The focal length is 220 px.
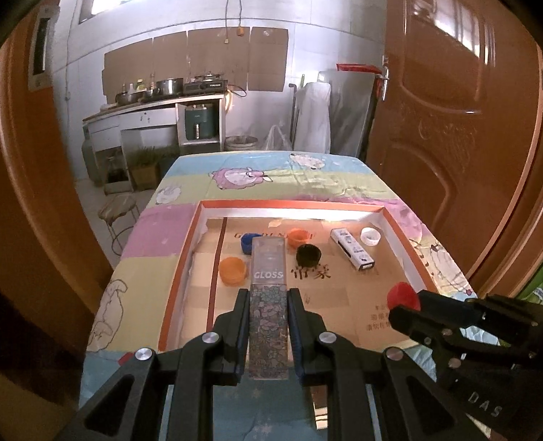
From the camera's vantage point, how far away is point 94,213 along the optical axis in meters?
1.396

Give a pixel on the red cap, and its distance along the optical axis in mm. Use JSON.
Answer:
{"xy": [402, 296], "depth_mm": 135}

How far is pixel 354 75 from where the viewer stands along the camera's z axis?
1.182m

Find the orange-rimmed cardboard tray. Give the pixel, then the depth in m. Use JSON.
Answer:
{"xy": [172, 296], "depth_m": 0.190}

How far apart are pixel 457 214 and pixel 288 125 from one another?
1797mm

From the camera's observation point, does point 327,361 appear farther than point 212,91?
No

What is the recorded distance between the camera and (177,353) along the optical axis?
0.221 ft

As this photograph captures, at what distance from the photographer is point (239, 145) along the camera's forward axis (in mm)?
1765

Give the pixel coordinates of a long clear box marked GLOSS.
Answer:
(268, 274)

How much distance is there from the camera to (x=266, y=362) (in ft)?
0.291

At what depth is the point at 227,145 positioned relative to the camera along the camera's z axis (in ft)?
5.747

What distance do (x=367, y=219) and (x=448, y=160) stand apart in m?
0.488

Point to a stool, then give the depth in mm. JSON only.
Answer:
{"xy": [118, 208], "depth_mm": 999}

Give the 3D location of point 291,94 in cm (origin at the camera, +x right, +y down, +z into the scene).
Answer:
(18.9, -119.1, 183.9)

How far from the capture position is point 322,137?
4.516ft

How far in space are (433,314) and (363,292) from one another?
0.115 meters

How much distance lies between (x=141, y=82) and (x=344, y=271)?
2273 millimetres

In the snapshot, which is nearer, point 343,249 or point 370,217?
point 343,249

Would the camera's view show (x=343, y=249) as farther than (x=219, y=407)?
Yes

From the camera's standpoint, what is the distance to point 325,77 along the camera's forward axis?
1744 millimetres

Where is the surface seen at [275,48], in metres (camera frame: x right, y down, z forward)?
(0.039, -1.574, 1.554)
